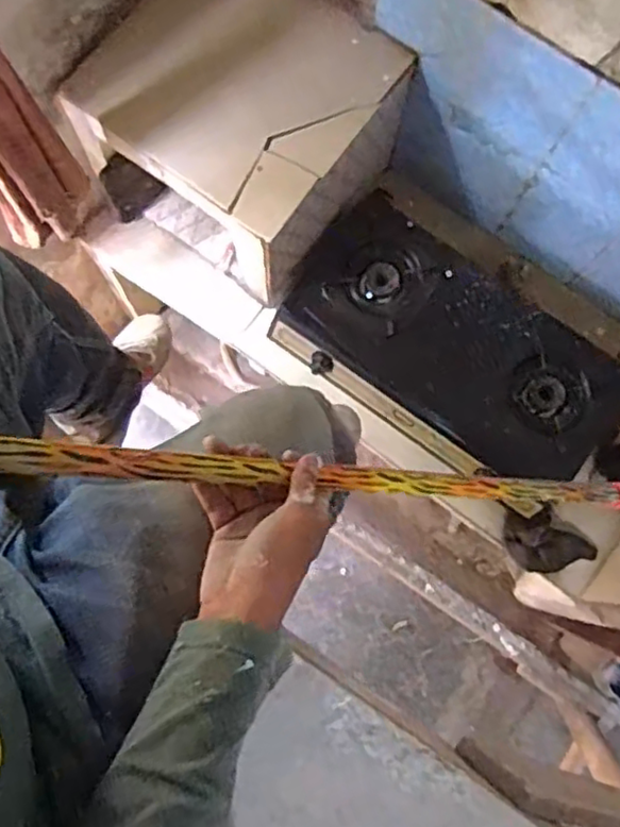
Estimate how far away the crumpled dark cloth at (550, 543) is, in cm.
144.9
